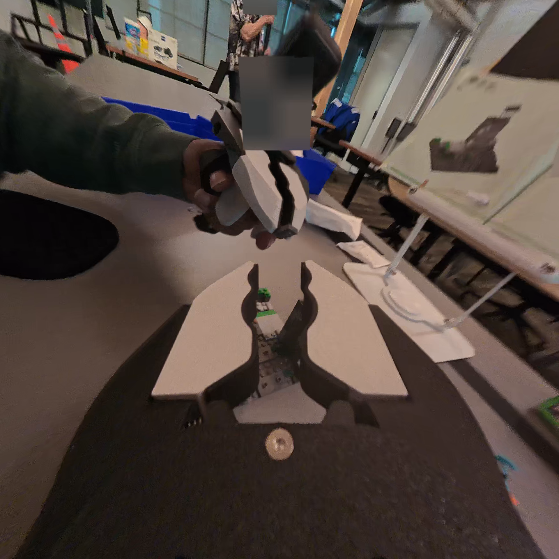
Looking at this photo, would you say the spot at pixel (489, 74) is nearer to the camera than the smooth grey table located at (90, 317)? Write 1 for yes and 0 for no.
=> 0
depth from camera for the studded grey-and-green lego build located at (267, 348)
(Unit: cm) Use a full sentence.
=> Measured from the camera, the studded grey-and-green lego build located at (267, 348) is 27 centimeters away.
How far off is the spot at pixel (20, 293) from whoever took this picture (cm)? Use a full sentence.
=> The spot at pixel (20, 293) is at a depth of 23 centimeters.
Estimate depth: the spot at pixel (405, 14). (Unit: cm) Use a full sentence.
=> Seen from the camera, the spot at pixel (405, 14) lies at a depth of 390 centimeters.
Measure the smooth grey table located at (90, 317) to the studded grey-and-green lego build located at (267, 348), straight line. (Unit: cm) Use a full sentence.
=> The straight-line distance between the smooth grey table located at (90, 317) and the studded grey-and-green lego build located at (267, 348) is 18 centimeters.
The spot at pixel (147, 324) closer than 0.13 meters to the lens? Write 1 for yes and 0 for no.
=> 0
